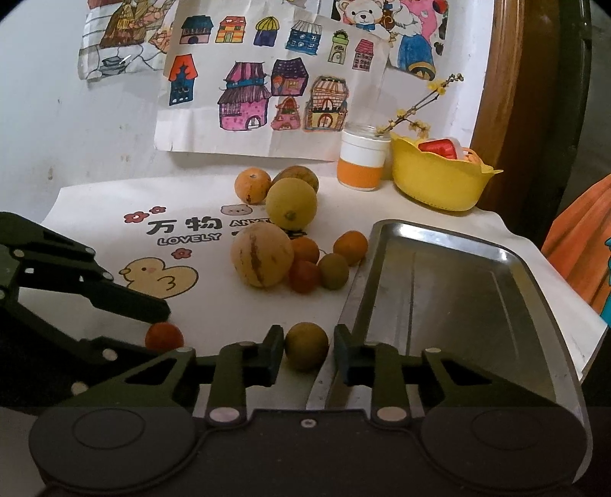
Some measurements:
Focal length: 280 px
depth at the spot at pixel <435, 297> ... 10 inches
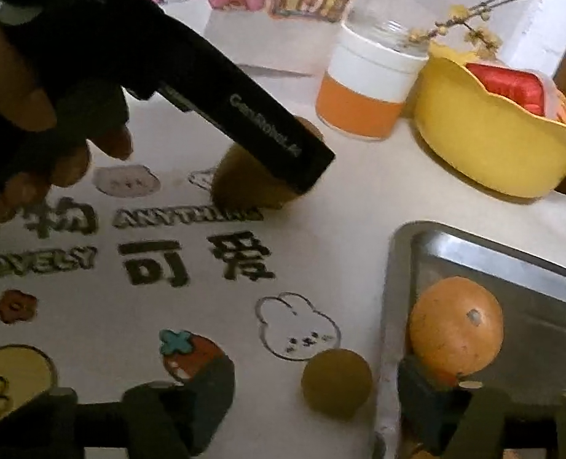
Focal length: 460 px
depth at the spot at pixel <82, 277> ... 8 inches
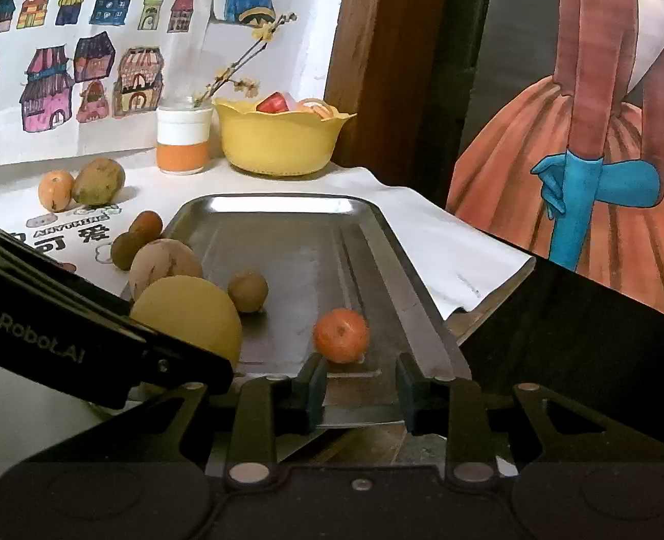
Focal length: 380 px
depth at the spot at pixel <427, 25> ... 25 inches
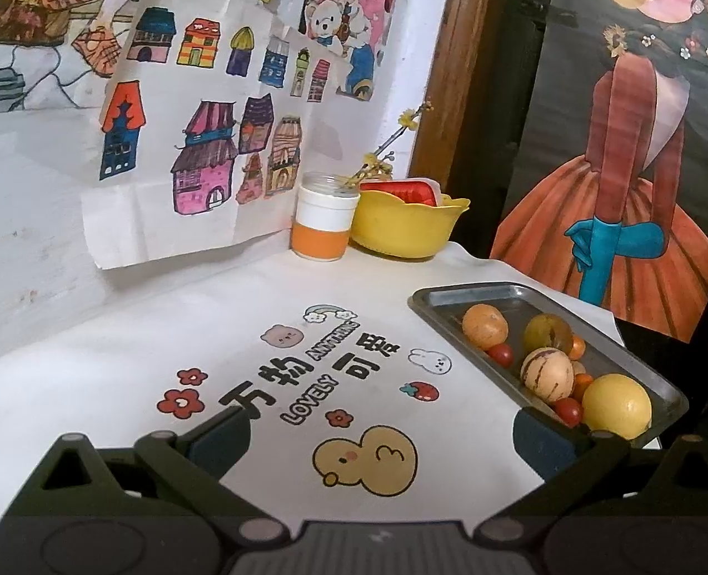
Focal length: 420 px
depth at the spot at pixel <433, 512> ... 8 inches
